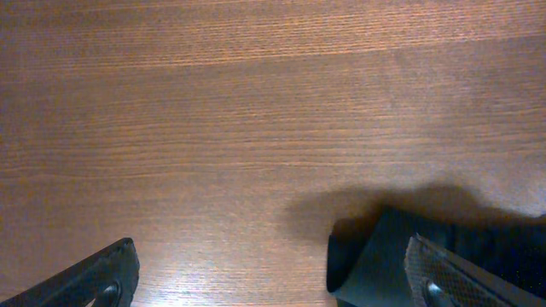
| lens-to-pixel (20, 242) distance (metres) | 0.305 |
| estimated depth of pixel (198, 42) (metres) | 0.264 |
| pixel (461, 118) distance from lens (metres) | 0.251 |
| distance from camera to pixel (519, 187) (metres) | 0.252 |
